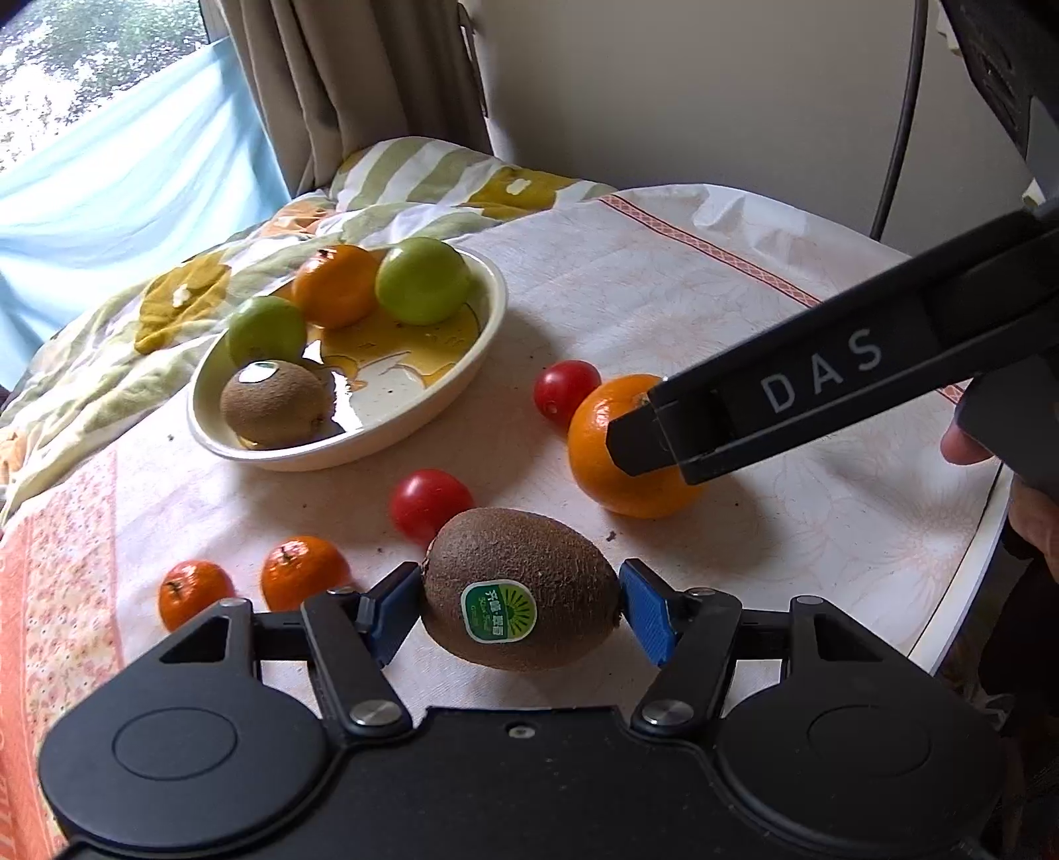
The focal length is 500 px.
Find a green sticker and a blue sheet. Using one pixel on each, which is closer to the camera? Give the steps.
Green sticker: at (498, 607), depth ≈ 12.6 cm
Blue sheet: at (171, 169), depth ≈ 95.8 cm
Comparison: 12.6 < 95.8
Answer: green sticker
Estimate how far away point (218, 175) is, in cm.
106.3
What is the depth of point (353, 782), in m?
0.05
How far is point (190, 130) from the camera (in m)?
0.92
